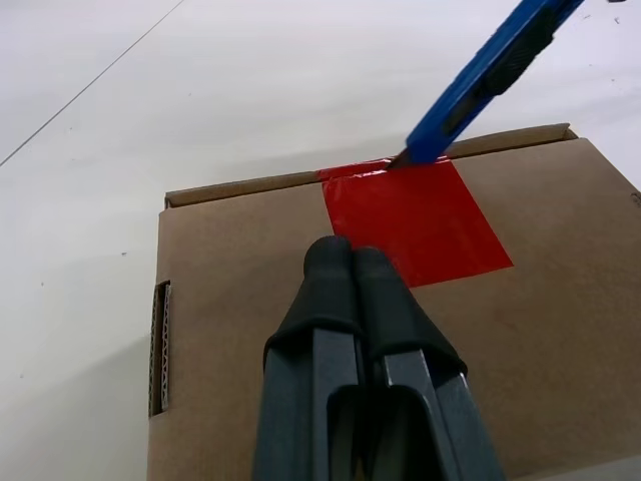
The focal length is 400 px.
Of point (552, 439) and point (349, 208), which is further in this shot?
point (349, 208)

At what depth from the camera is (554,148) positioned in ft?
0.488

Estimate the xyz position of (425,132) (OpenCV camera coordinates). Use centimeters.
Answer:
(3.7, -3.8, 13.9)

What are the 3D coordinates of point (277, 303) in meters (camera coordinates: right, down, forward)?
(-0.011, 0.017, 0.108)

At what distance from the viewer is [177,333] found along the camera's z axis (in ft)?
0.344

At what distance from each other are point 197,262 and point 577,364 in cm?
10.6

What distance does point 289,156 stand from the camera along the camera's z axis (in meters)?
0.225

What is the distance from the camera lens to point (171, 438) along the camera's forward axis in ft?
0.291

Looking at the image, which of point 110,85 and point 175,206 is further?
point 110,85

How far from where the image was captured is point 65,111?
0.907ft

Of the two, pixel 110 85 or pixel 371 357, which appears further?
pixel 110 85

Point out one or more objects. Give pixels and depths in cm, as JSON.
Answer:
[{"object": "tape", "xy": [416, 220], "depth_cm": 12.9}]

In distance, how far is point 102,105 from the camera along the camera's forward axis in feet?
0.907

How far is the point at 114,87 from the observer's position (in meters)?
0.290

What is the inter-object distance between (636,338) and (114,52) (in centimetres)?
38.3

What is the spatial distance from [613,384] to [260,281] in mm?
92

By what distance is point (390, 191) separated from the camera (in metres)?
0.137

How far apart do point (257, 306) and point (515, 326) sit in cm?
6.8
